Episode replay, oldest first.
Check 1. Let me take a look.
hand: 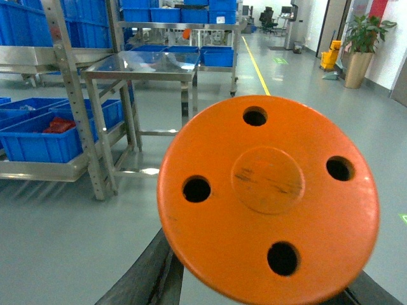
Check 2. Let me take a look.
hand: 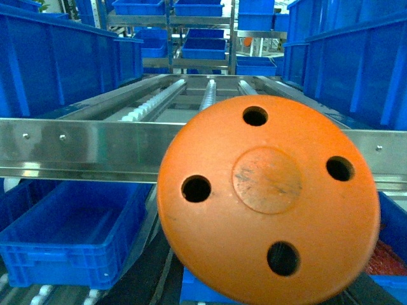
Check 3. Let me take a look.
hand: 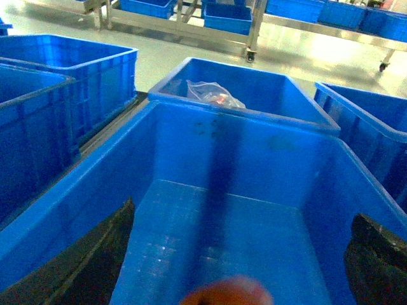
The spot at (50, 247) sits 19.3 cm from the camera.
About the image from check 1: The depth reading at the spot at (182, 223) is 7.3 cm.
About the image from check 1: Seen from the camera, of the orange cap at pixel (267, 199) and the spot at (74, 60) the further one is the spot at (74, 60).
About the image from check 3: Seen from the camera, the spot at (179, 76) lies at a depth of 67.2 cm.
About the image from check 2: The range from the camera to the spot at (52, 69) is 47.1 cm.
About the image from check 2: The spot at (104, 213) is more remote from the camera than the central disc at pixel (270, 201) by 100.2 cm.
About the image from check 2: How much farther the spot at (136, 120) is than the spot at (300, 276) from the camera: 43.2 cm.
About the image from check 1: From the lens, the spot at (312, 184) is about 7.9 cm away.
